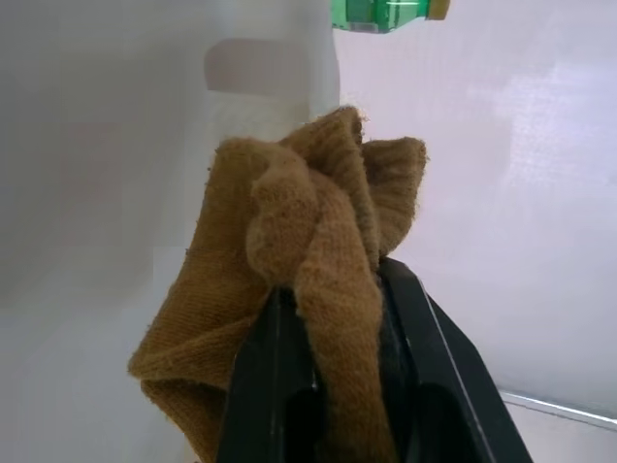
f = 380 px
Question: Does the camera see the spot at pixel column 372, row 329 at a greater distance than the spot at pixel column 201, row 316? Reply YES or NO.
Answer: NO

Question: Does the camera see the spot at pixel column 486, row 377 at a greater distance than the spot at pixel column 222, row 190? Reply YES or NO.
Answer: NO

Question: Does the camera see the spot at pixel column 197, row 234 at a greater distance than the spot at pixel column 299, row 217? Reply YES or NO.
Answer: YES

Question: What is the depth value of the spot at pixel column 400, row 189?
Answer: About 0.092 m

